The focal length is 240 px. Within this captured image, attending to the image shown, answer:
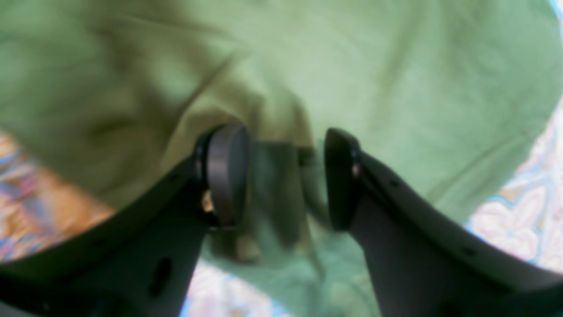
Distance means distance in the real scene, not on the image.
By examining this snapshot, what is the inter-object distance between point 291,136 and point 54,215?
6.15 inches

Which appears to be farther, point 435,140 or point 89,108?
point 435,140

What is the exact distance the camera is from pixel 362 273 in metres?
0.160

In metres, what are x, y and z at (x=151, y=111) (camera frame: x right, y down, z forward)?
(-0.069, -0.025, 0.127)

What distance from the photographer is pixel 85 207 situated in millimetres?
148

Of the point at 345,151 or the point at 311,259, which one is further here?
the point at 311,259

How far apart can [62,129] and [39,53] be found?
3.8cm

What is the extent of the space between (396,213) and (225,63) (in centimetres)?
10.7

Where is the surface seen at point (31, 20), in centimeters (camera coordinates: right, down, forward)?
(-12.1, -6.7, 11.4)

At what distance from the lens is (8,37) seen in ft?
0.372

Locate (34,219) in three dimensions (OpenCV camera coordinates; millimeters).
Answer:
(-155, 38, 149)

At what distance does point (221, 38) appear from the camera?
0.408 ft

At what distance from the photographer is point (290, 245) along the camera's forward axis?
14.6 centimetres

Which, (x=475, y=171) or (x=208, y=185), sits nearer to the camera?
(x=208, y=185)

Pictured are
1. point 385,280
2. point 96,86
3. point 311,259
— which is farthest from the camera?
point 311,259

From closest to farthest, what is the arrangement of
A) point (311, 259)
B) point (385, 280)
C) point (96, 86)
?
1. point (385, 280)
2. point (96, 86)
3. point (311, 259)

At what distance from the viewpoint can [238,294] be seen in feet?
0.567

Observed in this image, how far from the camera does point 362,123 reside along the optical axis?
0.144 m

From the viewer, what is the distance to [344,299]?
16.3 cm

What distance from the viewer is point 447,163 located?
15.1cm

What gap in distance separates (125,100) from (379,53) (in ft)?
0.492

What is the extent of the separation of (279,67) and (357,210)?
8.5 centimetres

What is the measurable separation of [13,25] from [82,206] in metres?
0.101
